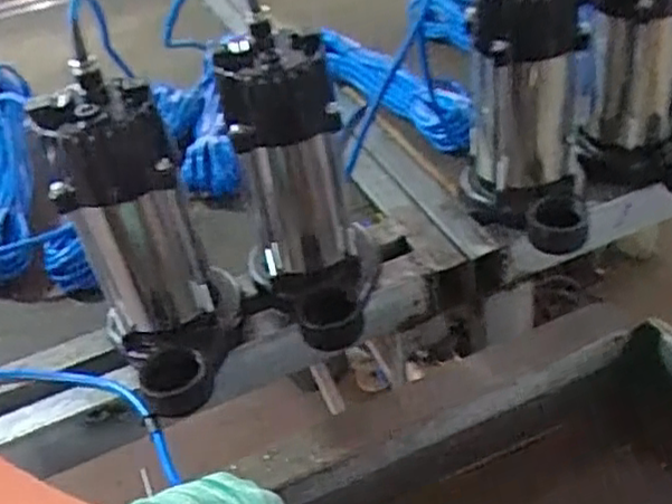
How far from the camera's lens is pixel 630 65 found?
29.10 inches

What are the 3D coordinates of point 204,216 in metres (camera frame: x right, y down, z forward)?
(-0.152, -0.041, 0.862)

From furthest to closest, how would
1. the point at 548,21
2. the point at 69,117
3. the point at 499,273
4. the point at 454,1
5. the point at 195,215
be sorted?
the point at 454,1
the point at 195,215
the point at 499,273
the point at 548,21
the point at 69,117

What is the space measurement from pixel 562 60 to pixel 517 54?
0.161 feet

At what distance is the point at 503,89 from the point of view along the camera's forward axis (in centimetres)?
68.1

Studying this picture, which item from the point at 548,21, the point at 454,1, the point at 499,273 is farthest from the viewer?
the point at 454,1

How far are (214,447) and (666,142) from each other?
0.558 m

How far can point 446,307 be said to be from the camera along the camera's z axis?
0.733 metres

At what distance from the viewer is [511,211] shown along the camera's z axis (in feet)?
2.395

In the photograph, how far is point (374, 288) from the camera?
0.698 meters

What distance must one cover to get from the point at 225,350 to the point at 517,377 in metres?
0.254

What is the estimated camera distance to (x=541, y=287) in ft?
4.825

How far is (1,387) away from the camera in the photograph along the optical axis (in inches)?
26.51

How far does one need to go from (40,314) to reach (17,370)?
0.367 feet

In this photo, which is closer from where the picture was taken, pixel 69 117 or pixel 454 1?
pixel 69 117

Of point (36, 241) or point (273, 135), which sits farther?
point (36, 241)

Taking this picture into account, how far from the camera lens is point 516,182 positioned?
0.728 metres

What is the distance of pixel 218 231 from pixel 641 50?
485 mm

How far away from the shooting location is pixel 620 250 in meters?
1.710

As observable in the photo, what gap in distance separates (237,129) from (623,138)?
413 millimetres

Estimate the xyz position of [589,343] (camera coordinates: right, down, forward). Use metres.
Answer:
(0.219, 0.079, 0.633)

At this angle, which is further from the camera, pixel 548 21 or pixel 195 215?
pixel 195 215

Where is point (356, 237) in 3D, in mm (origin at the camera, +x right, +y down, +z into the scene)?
(18, -13, 677)
